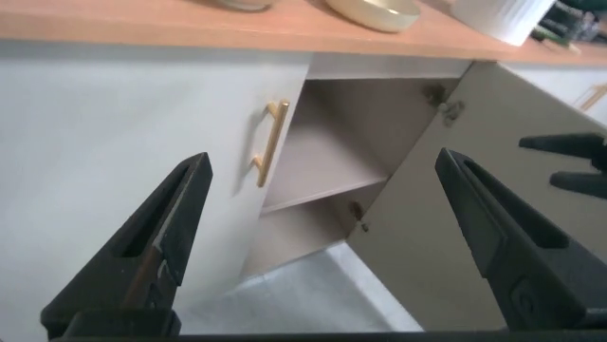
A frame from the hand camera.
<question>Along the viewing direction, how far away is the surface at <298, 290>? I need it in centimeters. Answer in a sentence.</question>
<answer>The surface at <298, 290> sits 97.5 cm from the camera.</answer>
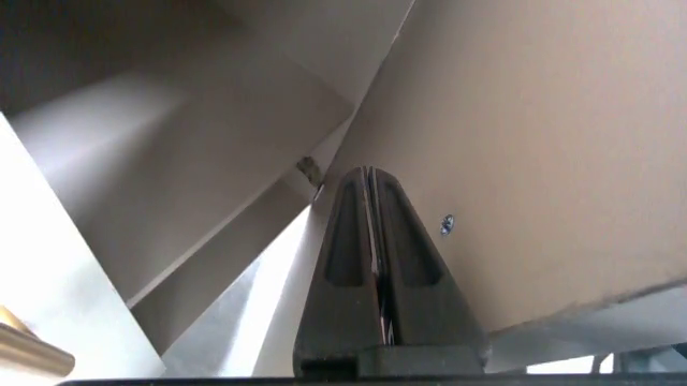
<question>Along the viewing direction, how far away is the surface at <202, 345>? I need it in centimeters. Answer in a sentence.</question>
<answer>The surface at <202, 345> sits 68.7 cm from the camera.</answer>
